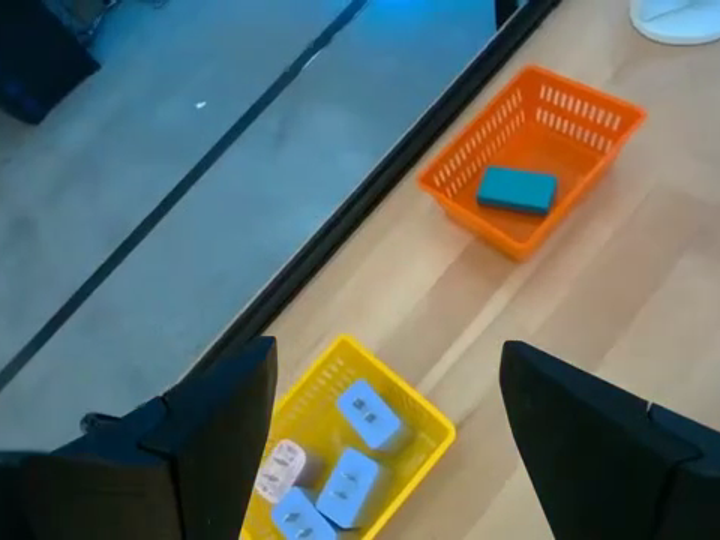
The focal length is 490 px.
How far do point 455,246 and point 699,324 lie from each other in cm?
19.2

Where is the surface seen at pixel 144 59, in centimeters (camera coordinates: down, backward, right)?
(-103.1, -233.1, -105.4)

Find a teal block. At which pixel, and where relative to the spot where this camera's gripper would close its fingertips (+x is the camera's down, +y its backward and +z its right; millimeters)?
(518, 189), offset (-89, -313, 130)

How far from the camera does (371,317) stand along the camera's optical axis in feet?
1.428

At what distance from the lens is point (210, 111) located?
200.4 cm

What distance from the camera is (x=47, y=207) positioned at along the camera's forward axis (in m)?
2.036

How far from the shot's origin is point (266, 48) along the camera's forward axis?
208.8cm

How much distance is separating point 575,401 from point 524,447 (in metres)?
0.022

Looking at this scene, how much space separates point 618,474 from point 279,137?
1862 millimetres

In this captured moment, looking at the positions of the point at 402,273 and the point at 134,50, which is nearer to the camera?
the point at 402,273

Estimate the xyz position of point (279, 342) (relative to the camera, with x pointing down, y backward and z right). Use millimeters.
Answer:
(68, -450, -75)

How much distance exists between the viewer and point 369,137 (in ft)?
5.543

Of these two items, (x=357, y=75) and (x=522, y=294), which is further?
(x=357, y=75)

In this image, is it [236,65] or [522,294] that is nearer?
[522,294]

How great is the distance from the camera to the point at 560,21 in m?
0.524

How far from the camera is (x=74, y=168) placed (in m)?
2.105

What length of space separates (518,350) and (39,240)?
230.5cm

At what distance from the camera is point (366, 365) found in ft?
1.201
